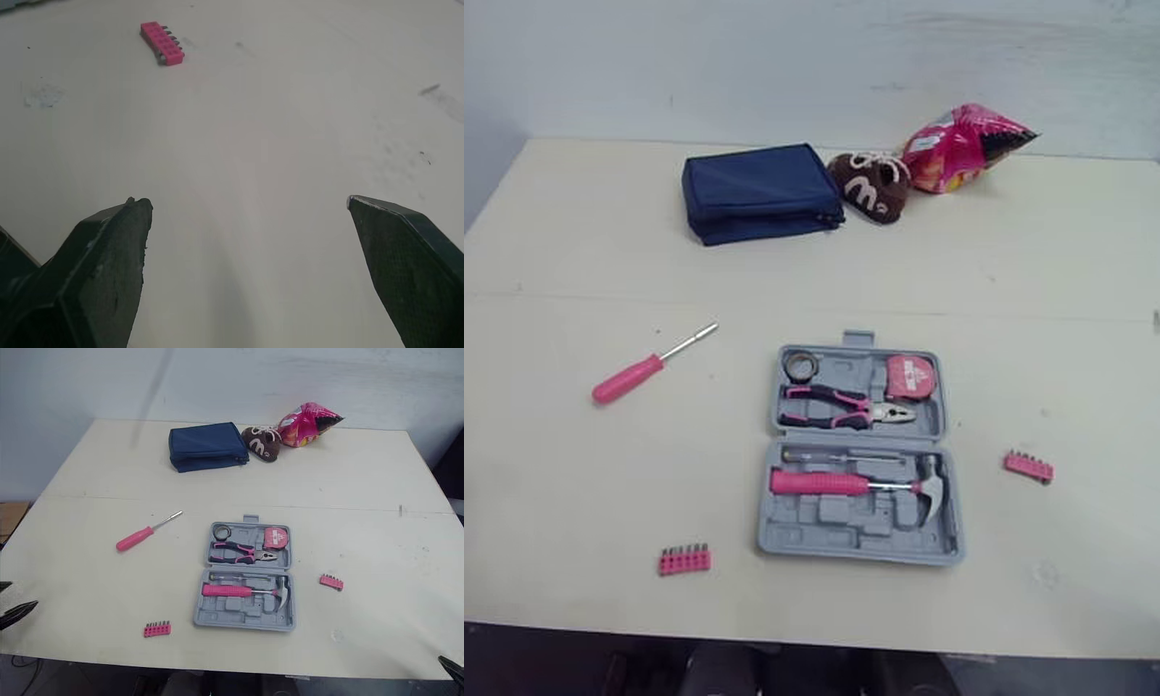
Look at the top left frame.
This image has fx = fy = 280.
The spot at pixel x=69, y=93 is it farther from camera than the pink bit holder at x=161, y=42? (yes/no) no
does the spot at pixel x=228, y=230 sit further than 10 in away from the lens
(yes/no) no
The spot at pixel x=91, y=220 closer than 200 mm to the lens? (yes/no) yes
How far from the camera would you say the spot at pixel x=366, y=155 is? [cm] 23.7 cm
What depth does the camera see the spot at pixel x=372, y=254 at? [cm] 8.5 cm
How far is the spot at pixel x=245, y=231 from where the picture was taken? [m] 0.170 m
